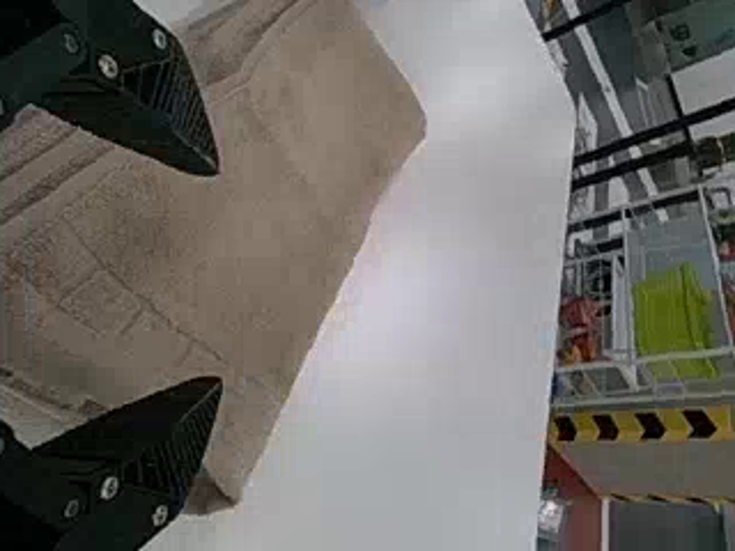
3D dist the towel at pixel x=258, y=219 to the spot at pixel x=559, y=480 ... 2.60 m
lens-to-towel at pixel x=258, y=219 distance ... 0.32 m
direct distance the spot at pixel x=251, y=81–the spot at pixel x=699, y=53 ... 10.30 m
